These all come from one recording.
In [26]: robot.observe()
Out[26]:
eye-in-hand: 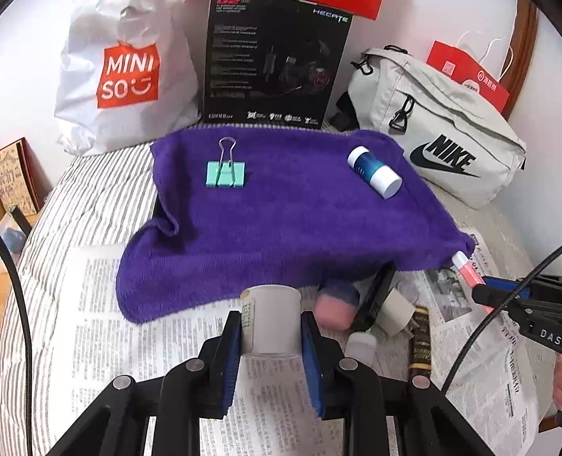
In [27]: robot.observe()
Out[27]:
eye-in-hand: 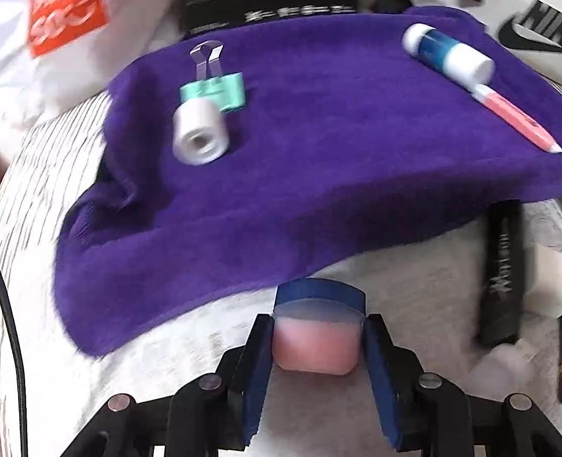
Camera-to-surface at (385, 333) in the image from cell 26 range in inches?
~7.3 inches
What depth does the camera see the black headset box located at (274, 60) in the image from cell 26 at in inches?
~12.4 inches
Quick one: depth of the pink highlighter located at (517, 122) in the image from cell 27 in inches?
~6.8 inches
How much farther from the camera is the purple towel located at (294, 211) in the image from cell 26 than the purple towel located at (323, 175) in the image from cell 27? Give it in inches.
3.6 inches
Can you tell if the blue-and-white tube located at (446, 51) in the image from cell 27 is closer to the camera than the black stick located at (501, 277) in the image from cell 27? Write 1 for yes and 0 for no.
0
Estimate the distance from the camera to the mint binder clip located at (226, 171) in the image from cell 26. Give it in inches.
~10.4 inches
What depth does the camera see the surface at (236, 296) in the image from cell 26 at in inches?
~7.3 inches
